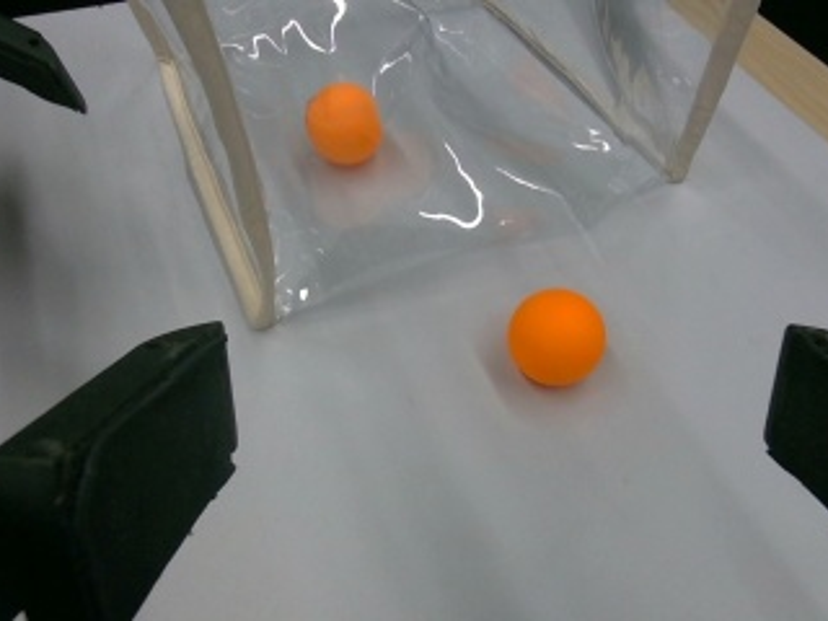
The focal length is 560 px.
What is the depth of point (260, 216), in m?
0.191
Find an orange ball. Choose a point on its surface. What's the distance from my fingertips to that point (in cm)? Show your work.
Where the fingertips would meet: at (496, 342), depth ≈ 11.2 cm
Orange ball: at (557, 324), depth ≈ 22.0 cm
Ahead = object depth − fingertip depth = 22.0 − 11.2 = 10.8 cm
Right of the fingertips ≈ 3.2 cm
Down from the fingertips ≈ -0.1 cm
Distance = √(ahead² + right² + down²) = √(10.8² + 3.2² + (-0.1)²) = 11.3 cm
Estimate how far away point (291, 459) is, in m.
0.217
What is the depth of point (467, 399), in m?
0.235
